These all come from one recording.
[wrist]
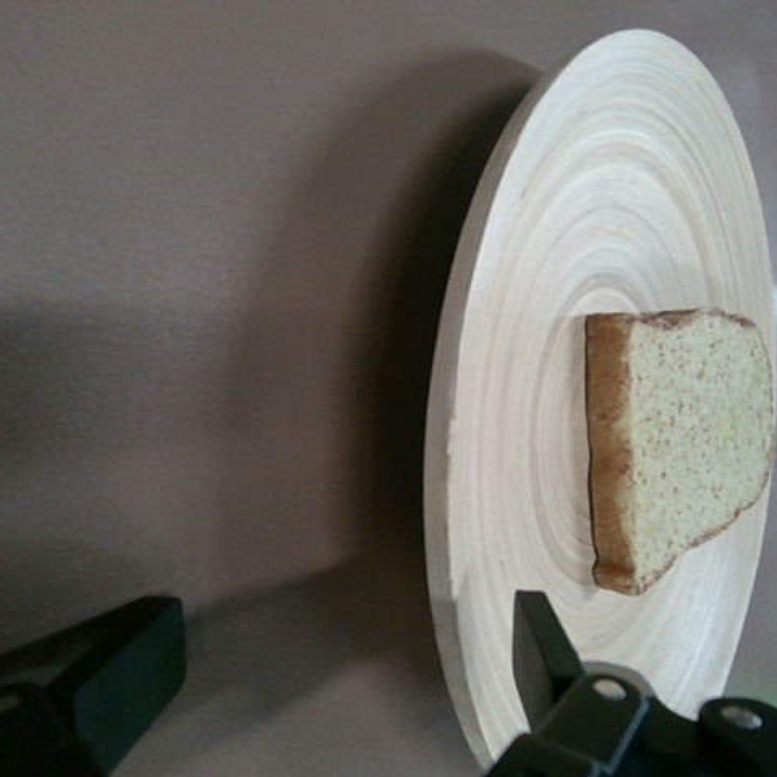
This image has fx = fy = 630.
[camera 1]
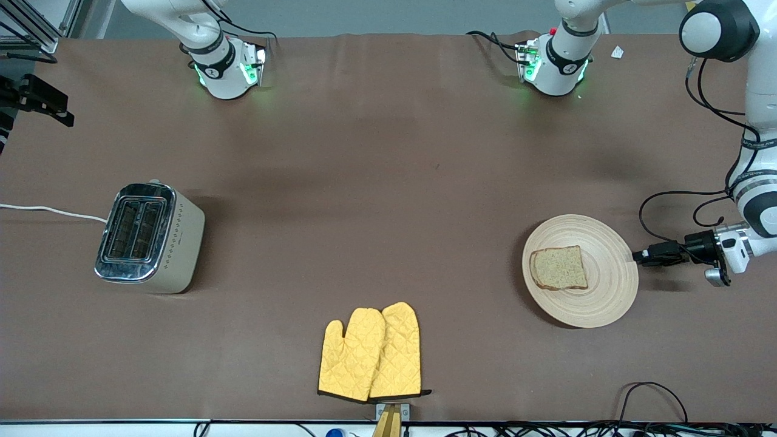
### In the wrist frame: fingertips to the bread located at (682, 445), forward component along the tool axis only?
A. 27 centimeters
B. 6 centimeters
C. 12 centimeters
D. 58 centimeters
C

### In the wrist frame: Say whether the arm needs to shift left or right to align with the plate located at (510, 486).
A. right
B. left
A

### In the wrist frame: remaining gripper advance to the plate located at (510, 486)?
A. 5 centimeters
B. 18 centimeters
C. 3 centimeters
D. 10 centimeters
A

